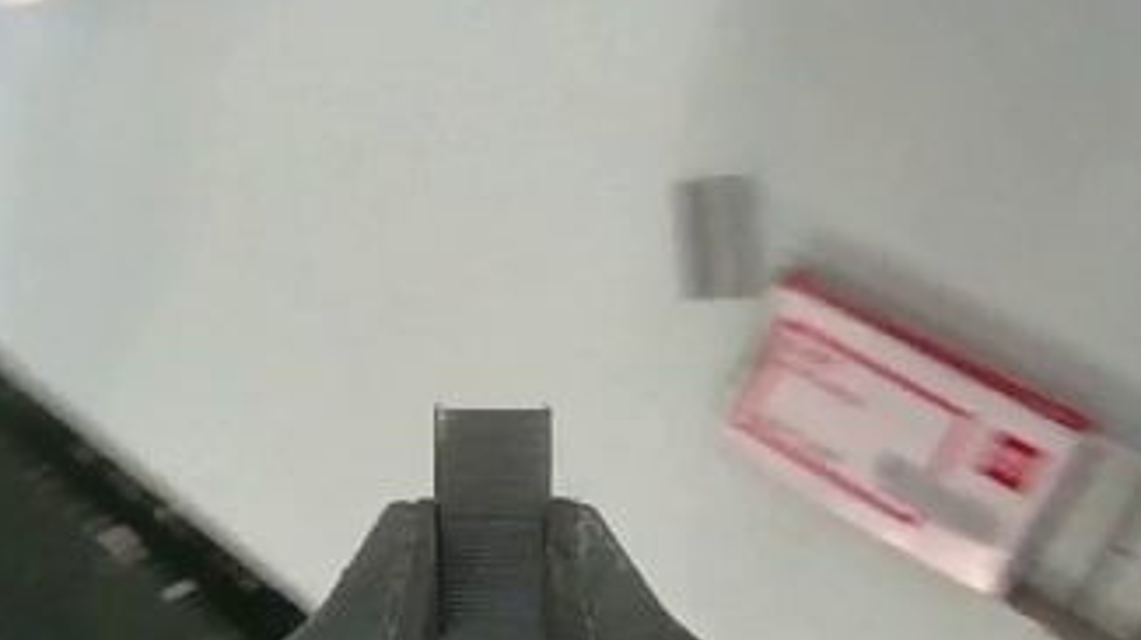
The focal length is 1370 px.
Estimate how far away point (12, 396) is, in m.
0.445
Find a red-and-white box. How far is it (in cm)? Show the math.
Location: (915, 442)
Endpoints: (754, 364), (1046, 509)
Size in pixels = sqrt((1046 - 754)^2 + (509 - 364)^2) = 326 px
Physical size ≈ 6.5 cm
Distance from the camera = focal length * physical size / size in pixels = 1370 * 6.5 / 326 = 27.3 cm
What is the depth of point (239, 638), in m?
0.403
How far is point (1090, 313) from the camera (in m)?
0.264
